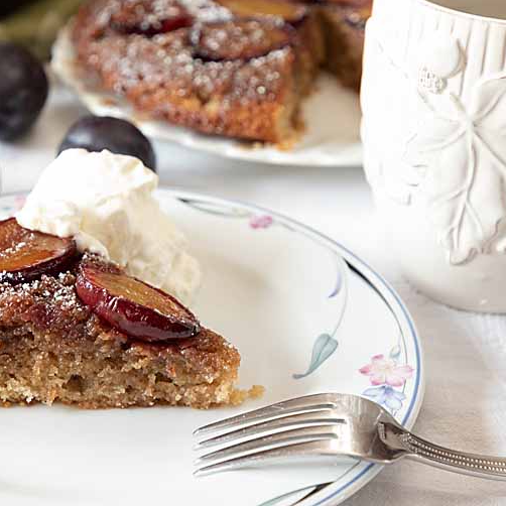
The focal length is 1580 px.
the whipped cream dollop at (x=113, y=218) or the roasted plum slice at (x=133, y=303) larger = The whipped cream dollop
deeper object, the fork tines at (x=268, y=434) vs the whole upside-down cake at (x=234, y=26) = The whole upside-down cake
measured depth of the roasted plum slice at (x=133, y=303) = 50.5 centimeters
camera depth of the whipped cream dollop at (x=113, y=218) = 54.1 centimeters
